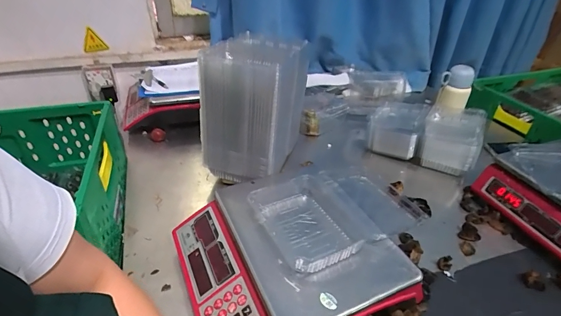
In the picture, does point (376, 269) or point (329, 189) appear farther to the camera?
point (329, 189)

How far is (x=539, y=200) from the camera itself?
0.62 m

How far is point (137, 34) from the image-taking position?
1020 millimetres

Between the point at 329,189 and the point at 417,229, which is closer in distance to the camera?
the point at 329,189

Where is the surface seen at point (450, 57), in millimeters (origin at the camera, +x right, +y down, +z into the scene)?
(745, -438, 1441)

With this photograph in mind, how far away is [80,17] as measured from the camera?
0.96m

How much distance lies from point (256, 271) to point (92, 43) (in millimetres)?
912

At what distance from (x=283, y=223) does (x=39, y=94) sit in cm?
91.7

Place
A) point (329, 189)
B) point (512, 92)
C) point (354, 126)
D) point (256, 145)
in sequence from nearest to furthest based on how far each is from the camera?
point (329, 189)
point (256, 145)
point (354, 126)
point (512, 92)

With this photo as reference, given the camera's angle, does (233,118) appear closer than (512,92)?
Yes

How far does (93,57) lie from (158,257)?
73.5cm

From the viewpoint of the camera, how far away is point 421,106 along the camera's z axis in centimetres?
90.4

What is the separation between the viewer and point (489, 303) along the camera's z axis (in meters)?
0.54

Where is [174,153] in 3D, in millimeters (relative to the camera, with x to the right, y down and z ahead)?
(-278, -10, 858)

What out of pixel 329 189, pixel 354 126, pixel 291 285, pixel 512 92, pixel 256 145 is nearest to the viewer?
pixel 291 285

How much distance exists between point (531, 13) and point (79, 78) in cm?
172.0

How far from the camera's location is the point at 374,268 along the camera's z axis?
0.46m

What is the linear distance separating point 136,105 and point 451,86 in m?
0.90

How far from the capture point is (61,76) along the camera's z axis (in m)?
1.00

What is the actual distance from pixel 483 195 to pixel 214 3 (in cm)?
90.4

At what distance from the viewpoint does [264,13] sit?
95.8 cm

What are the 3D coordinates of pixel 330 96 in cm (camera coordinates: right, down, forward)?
(16.1, -19.8, 105.9)

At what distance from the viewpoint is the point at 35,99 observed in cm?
99.1
